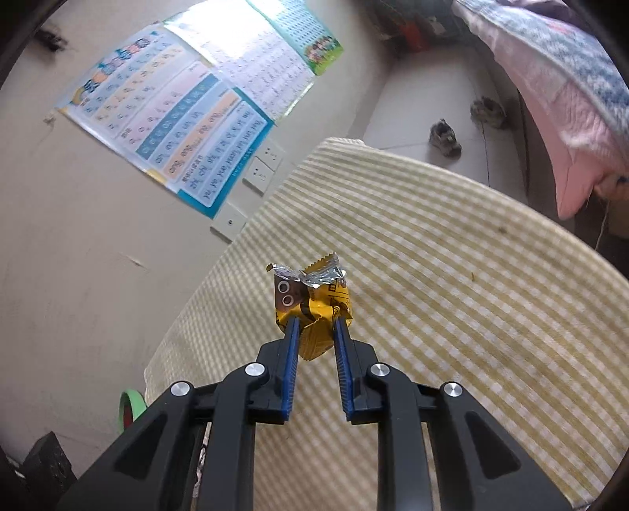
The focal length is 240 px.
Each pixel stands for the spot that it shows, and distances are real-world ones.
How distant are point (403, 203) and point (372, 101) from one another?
1278 mm

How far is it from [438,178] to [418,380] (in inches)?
6.06

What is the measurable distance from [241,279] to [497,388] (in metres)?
0.265

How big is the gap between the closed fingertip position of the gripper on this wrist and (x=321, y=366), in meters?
0.049

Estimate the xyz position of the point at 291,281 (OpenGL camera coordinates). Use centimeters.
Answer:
(-1.2, -0.9, -13.0)

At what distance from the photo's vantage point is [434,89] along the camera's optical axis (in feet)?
2.960

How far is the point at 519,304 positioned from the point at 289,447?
0.181 m

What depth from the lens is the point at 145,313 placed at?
49.9 cm

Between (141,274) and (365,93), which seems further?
(365,93)

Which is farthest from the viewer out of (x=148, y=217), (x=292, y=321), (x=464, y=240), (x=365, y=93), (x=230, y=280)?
(x=365, y=93)

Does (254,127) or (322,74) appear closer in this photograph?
(254,127)

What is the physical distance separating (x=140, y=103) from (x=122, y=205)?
0.906 ft

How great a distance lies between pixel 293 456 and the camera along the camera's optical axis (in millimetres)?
136

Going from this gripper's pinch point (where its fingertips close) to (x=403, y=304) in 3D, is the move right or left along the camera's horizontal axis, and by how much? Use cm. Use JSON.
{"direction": "right", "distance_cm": 5.6}

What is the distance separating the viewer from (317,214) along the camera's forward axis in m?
0.241

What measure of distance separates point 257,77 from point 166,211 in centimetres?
54.1

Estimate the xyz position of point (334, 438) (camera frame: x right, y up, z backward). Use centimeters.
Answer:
(1.3, -11.4, -12.9)

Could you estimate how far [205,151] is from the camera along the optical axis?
1.847 feet

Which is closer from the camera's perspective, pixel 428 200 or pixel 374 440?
pixel 374 440

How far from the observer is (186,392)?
0.064 meters

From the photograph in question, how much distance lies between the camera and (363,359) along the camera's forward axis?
3.42 inches

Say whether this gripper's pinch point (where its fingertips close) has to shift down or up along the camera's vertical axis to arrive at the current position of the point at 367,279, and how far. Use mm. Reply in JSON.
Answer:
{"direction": "up", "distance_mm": 26}

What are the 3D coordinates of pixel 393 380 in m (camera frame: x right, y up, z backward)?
(0.027, -0.039, -0.072)

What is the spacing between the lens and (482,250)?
0.128 metres

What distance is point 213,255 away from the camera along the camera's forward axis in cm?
63.0

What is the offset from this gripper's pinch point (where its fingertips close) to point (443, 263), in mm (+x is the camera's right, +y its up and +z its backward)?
(83, 38, -13)

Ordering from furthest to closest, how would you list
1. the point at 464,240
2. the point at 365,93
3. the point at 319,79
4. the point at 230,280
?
the point at 365,93
the point at 319,79
the point at 230,280
the point at 464,240
